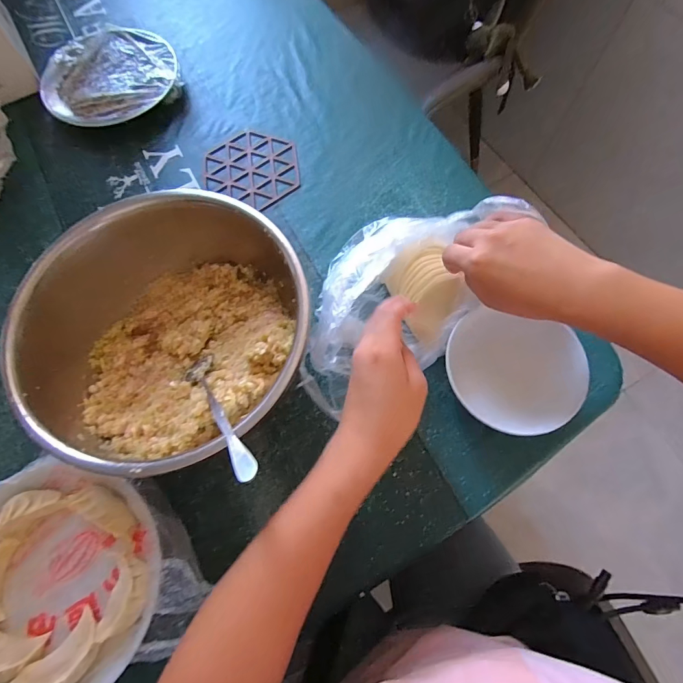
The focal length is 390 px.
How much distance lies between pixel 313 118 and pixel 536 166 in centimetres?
98.7

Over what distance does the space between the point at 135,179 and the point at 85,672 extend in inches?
21.03

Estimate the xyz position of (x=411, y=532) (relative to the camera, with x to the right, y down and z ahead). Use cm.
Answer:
(6.7, 18.1, 36.5)

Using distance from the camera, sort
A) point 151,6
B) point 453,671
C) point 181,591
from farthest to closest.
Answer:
point 151,6 > point 181,591 > point 453,671

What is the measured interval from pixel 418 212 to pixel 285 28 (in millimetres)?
394

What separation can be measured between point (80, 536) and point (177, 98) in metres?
0.57

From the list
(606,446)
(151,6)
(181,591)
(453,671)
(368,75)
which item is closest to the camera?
(453,671)

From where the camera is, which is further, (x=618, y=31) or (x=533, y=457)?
(x=618, y=31)

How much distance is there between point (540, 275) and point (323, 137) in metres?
0.38

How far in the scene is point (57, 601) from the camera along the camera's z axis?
34.5cm

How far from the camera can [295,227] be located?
0.48 metres

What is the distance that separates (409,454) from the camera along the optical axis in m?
0.39

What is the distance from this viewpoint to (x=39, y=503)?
0.35 meters

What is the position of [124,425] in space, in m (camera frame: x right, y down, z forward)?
(-0.195, 0.075, 0.345)

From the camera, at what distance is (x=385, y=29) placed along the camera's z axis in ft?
3.47

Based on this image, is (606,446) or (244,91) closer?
(244,91)

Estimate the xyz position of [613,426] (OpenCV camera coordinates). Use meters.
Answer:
(0.813, 0.254, 1.150)

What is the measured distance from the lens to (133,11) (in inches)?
25.02

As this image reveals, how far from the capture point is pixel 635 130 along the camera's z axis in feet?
3.33

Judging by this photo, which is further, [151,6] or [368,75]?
[151,6]

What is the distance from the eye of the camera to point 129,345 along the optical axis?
1.370 feet

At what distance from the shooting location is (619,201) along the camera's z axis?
3.782ft

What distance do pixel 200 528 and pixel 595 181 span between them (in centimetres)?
138.0
